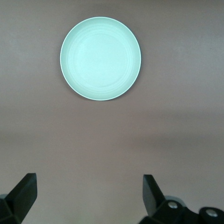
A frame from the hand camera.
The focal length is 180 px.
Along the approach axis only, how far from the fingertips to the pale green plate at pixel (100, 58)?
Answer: 38.0 centimeters
